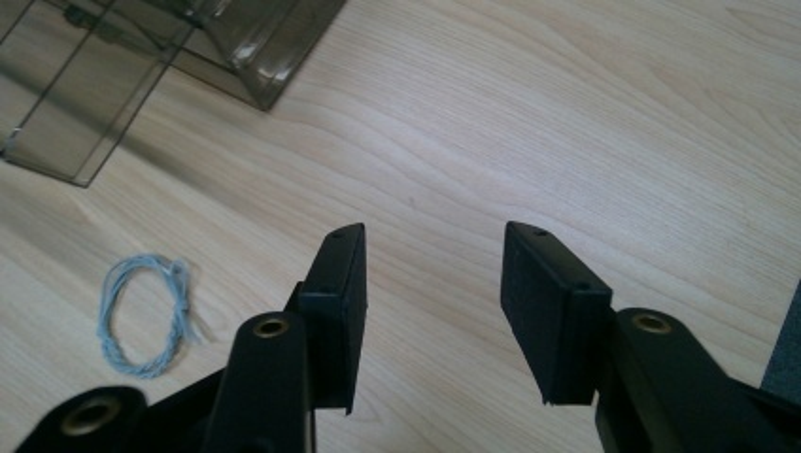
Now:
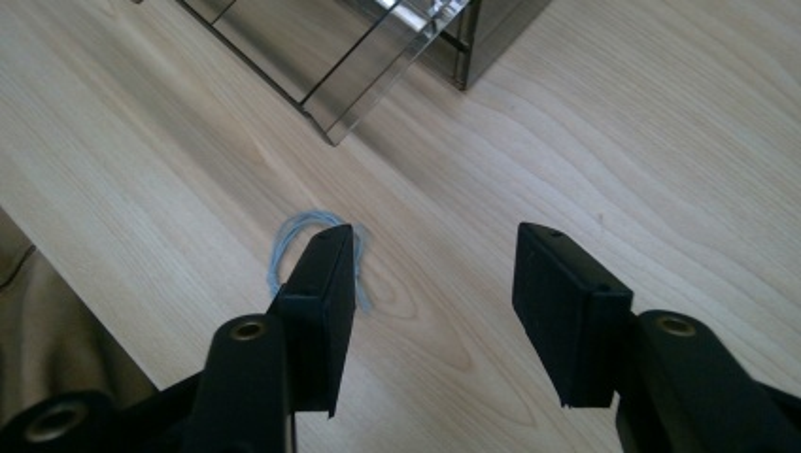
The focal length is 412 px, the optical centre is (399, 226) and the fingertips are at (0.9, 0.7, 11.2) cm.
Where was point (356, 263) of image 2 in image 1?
[185, 297]
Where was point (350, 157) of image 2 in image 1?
[169, 197]
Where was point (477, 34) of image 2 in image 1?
[241, 54]
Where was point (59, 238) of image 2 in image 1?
out of view
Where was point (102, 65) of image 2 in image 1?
out of view
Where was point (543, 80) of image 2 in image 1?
[341, 86]
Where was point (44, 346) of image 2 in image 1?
out of view
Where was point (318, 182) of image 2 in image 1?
[141, 227]
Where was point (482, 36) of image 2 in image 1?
[250, 55]
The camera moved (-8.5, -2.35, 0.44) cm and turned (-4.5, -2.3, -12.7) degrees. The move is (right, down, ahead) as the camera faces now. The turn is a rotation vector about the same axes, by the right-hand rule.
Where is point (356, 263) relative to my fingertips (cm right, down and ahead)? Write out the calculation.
Same point in image 1: (185, 297)
Lens distortion: small
Without the rotation = (185, 297) rotated by (4.5, 2.3, 12.7) degrees = (200, 218)
Shift in x = 200 − 356 = -156 px
Pixels from centre = 200 − 399 = -199 px
Depth = (focal length × move right − pixels from centre × move ahead) / shift = (412 × (-8.5) − (-199) × 0.44) / (-156) = (-3502 − (-87.56)) / (-156) = -3414.44 / (-156) = 21.9 cm
Right of the camera = (x − centre x) × depth / focal length = (356 − 399) × 21.9 / 412 = -2.3 cm
Down from the camera = (y − centre y) × depth / focal length = (263 − 226) × 21.9 / 412 = 2.0 cm
Offset = (right, down, depth) − fingertips = (-2.3, 2.0, 21.9) − (0.9, 0.7, 11.2) = (-3.2, 1.3, 10.7) cm
Would the fingertips close on that exact spot? no
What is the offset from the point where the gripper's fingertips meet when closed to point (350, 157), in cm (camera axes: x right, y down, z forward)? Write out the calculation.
Same point in image 1: (169, 197)
Lens distortion: small
Without the rotation = (169, 197) rotated by (4.5, 2.3, 12.7) degrees = (203, 118)
Shift in x = 203 − 350 = -147 px
Pixels from centre = 203 − 399 = -196 px
Depth = (focal length × move right − pixels from centre × move ahead) / shift = (412 × (-8.5) − (-196) × 0.44) / (-147) = (-3502 − (-86.24)) / (-147) = -3415.76 / (-147) = 23.2 cm
Right of the camera = (x − centre x) × depth / focal length = (350 − 399) × 23.2 / 412 = -2.8 cm
Down from the camera = (y − centre y) × depth / focal length = (157 − 226) × 23.2 / 412 = -3.9 cm
Offset = (right, down, depth) − fingertips = (-2.8, -3.9, 23.2) − (0.9, 0.7, 11.2) = (-3.7, -4.6, 12.0) cm
Would the fingertips close on that exact spot? no
